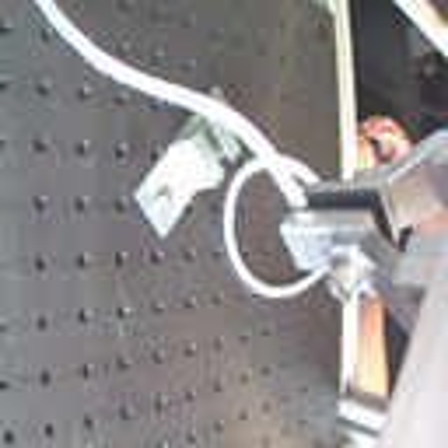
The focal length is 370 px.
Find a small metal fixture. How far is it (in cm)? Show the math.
Location: (183, 166)
Opposite edges: (159, 158), (201, 189)
Span in the image = sqrt((201 - 159)^2 + (189 - 158)^2) = 52 px
True span: about 3.1 cm
Depth = focal length * true span / span in the image = 370 * 3.1 / 52 = 22.1 cm
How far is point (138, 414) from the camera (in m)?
0.222
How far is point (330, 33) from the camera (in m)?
0.355
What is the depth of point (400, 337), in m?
0.497
